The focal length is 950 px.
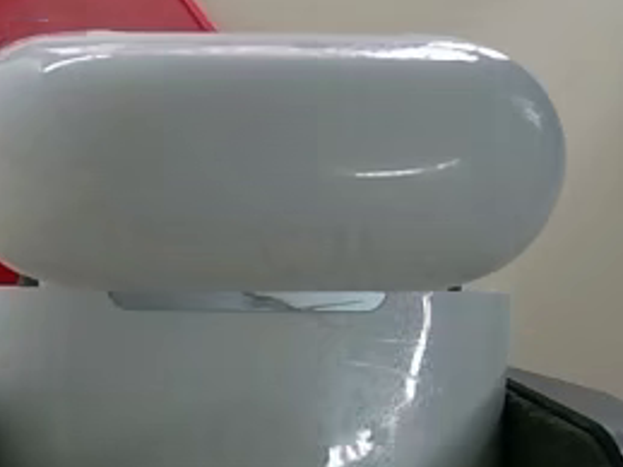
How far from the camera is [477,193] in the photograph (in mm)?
81

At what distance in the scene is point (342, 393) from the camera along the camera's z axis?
8.4 cm

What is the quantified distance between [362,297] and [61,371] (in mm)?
27

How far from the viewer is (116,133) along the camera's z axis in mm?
76

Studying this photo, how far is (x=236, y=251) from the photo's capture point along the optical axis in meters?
0.08

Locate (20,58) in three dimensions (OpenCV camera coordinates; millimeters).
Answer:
(-25, -15, 80)

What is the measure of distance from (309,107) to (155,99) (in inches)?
0.49

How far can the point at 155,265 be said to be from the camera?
0.256ft

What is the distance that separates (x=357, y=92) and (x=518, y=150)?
0.01m

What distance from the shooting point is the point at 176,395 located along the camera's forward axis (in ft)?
0.27

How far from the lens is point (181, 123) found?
0.08 m

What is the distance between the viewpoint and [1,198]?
3.00 inches

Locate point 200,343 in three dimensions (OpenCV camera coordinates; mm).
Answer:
(-10, 10, 82)

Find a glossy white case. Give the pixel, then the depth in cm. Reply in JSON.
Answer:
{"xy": [236, 405], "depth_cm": 8.2}
